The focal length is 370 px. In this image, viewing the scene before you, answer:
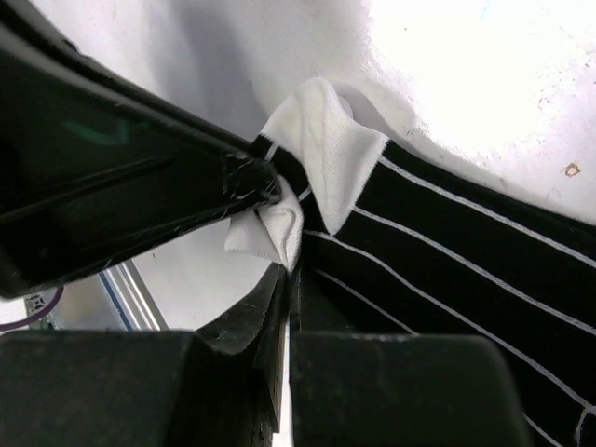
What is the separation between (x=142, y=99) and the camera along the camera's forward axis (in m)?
0.123

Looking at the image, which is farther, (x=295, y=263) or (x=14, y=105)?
(x=295, y=263)

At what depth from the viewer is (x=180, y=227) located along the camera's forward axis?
119 millimetres

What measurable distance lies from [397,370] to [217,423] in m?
0.026

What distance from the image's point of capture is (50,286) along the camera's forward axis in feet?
0.356

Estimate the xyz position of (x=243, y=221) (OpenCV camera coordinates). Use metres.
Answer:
(-0.021, 0.000, 0.125)

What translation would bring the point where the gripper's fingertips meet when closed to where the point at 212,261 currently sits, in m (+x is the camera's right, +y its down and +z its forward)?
(-0.048, 0.004, 0.059)

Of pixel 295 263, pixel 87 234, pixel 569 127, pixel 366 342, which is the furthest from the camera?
pixel 295 263

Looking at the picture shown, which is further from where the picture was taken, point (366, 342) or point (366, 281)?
point (366, 281)

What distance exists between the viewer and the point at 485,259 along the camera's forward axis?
0.303ft

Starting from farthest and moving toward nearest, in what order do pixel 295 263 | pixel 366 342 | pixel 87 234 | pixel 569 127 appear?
pixel 295 263, pixel 87 234, pixel 569 127, pixel 366 342

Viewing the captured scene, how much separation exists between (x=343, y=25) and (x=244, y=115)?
0.189 feet

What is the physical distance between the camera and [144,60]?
7.38 inches

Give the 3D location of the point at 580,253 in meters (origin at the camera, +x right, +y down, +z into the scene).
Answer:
(0.061, 0.007, 0.081)

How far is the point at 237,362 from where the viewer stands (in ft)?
0.149

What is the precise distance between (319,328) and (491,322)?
4.8 cm

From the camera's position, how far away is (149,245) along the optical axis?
0.385 ft

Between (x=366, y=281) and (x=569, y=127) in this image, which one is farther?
(x=366, y=281)

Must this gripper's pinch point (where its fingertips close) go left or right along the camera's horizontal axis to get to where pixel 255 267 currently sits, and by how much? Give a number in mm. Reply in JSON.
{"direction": "left", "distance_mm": 19}

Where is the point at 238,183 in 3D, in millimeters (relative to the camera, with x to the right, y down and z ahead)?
(-22, -12, 119)

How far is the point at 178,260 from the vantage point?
0.241m

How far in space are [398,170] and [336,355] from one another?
7.6cm

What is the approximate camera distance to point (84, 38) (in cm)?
22.8

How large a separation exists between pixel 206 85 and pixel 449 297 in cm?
13.0

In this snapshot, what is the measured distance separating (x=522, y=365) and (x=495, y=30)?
0.266ft

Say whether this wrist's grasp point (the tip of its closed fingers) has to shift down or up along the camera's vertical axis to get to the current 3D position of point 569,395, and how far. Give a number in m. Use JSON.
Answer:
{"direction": "down", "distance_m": 0.023}

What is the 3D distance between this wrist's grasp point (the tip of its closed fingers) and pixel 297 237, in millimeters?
25
